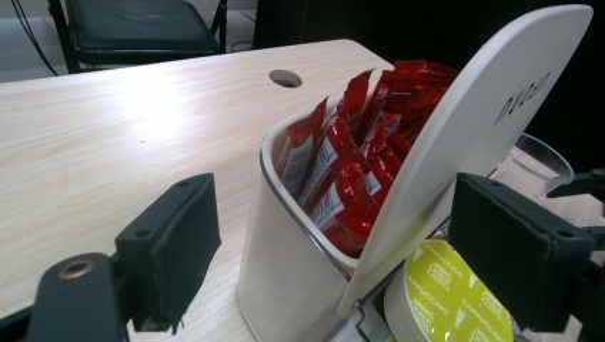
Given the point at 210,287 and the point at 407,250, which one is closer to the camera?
the point at 407,250

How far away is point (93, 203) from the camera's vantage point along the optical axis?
24.0 cm

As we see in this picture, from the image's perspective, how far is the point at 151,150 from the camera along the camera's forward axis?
292 mm

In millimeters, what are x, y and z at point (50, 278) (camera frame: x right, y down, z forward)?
(-46, 20, 56)

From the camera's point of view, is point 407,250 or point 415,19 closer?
point 407,250

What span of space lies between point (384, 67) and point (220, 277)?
0.487 metres

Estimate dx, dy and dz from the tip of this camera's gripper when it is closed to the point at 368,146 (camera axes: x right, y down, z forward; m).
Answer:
(0.019, -0.018, 0.018)

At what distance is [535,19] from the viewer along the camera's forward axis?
0.249 feet

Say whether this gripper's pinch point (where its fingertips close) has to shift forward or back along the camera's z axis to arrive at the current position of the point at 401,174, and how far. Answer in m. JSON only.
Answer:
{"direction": "back", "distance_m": 0.041}

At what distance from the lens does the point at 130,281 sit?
0.061 m

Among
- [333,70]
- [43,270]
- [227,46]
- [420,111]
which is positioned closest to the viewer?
[420,111]

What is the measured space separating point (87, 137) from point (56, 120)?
0.122 feet

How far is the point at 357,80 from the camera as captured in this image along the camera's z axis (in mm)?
147

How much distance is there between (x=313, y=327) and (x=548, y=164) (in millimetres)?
293

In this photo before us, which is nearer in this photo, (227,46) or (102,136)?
(102,136)

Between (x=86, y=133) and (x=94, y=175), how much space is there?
0.056 metres

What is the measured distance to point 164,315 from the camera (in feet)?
0.211

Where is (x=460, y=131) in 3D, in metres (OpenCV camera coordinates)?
(0.038, -0.009, 0.074)

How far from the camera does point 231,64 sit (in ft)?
1.436

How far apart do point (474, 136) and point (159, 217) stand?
3.32 inches

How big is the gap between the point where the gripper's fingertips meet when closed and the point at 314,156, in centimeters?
2.3

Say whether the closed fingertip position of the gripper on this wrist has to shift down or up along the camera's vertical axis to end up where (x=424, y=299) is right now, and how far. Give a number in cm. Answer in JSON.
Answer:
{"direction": "down", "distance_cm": 4.4}

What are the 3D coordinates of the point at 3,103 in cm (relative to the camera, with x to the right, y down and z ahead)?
(-27.7, -6.3, 28.6)

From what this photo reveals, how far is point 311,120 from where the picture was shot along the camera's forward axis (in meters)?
0.118

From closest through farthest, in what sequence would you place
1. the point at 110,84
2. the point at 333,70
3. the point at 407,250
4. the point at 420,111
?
the point at 407,250 < the point at 420,111 < the point at 110,84 < the point at 333,70

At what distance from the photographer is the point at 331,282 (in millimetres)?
109

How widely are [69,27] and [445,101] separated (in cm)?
108.9
